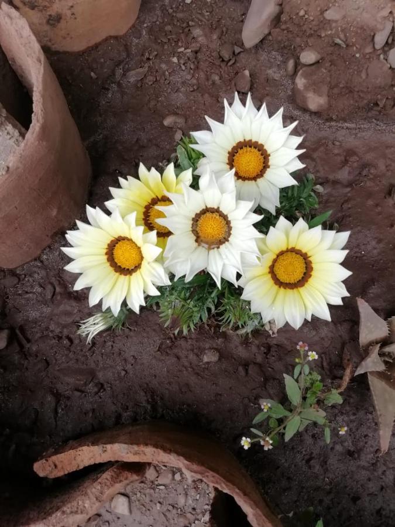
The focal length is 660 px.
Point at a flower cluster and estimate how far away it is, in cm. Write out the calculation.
Pixel: (215, 229)
Edge pixels: (68, 238), (346, 235)
Size in the image = √((346 - 68)² + (238 - 235)²) = 278 px
Actual size ≈ 19.2 cm
Distance = focal length · actual size / size in the image = 660 · 19.2 / 278 = 45.6 cm
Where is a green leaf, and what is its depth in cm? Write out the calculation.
Pixel: (292, 390)
Edge pixels: (285, 373), (297, 404)
Size in the image = √((297 - 285)² + (404 - 373)²) = 33 px
Actual size ≈ 2.7 cm
Distance = focal length · actual size / size in the image = 660 · 2.7 / 33 = 54.0 cm
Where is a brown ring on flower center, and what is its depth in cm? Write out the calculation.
Pixel: (248, 160)
Edge pixels: (231, 149), (265, 171)
Size in the image = √((265 - 231)² + (171 - 149)²) = 40 px
Actual size ≈ 2.9 cm
Distance = focal length · actual size / size in the image = 660 · 2.9 / 40 = 47.9 cm
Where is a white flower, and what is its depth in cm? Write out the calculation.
Pixel: (251, 151)
Edge pixels: (206, 116), (285, 185)
Size in the image = √((285 - 206)² + (185 - 116)²) = 105 px
Actual size ≈ 7.3 cm
Distance = focal length · actual size / size in the image = 660 · 7.3 / 105 = 45.9 cm
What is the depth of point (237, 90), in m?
0.66
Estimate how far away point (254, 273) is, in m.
0.46
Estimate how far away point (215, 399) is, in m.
0.61
